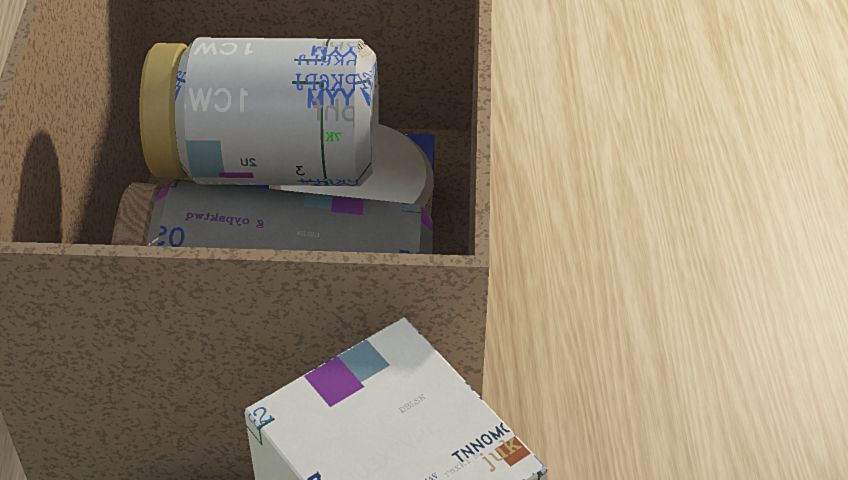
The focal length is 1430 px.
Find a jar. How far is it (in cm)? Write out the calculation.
Pixel: (261, 111)
Edge pixels: (259, 38), (259, 184)
Apparent size = 184 - 38 = 146 px
Real size ≈ 6.3 cm
Depth = focal length * real size / apparent size = 1430 * 6.3 / 146 = 61.7 cm
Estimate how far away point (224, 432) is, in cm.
60.4
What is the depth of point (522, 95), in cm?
90.1
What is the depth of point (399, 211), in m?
0.633
